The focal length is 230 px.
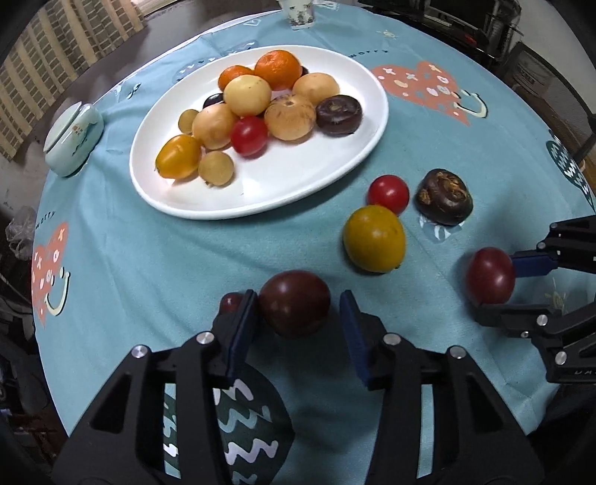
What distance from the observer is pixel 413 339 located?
0.123m

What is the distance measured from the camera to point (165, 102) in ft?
0.673

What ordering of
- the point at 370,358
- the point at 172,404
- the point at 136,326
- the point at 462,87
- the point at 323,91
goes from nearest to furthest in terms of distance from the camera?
the point at 370,358 < the point at 172,404 < the point at 136,326 < the point at 323,91 < the point at 462,87

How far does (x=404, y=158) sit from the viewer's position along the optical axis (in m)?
0.173

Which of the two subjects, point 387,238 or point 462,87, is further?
point 462,87

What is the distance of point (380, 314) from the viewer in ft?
0.433

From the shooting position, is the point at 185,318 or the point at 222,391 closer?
the point at 222,391

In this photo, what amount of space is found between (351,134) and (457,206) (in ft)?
0.341

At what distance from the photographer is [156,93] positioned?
0.894 feet

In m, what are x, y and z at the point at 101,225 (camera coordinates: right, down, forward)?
(-0.210, -0.011, 0.178)

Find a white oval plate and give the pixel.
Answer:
(260,201)

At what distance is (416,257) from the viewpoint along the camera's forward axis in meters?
0.144

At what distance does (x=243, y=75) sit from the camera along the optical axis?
14.7 centimetres

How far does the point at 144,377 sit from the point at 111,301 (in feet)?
0.493

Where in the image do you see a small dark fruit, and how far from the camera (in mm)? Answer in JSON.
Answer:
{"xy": [231, 302], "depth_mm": 125}

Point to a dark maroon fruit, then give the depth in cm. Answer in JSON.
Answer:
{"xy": [294, 304], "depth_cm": 10.7}

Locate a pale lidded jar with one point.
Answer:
(72, 143)

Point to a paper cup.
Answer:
[300,13]

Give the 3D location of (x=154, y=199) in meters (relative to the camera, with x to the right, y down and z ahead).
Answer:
(-0.108, -0.028, 0.147)

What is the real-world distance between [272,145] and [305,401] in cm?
19.6

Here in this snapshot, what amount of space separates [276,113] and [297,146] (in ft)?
0.115

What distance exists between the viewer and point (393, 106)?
7.86 inches
